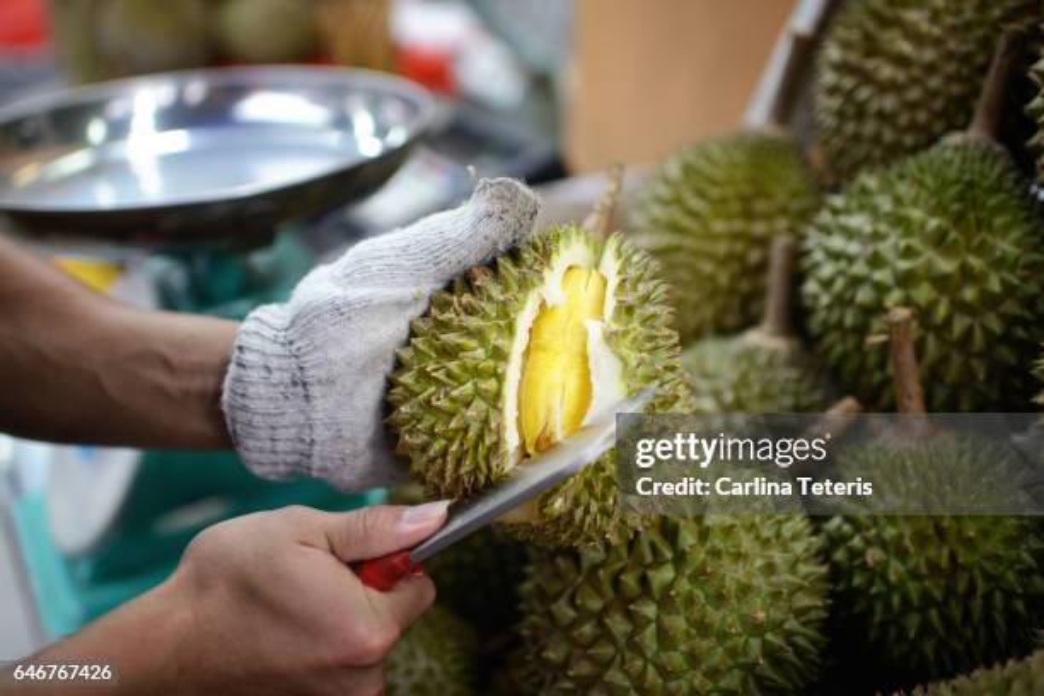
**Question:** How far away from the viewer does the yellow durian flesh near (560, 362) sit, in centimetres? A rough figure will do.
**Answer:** 72 centimetres.

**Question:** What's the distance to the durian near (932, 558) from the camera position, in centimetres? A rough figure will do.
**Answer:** It's roughly 78 centimetres from the lens.

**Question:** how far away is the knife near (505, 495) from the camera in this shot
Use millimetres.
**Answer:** About 671 millimetres.

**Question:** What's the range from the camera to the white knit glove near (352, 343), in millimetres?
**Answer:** It's roughly 753 millimetres from the lens.

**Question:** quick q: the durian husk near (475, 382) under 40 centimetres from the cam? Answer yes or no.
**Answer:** no

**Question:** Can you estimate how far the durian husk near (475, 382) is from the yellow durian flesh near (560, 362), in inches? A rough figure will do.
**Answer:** Approximately 2 inches.

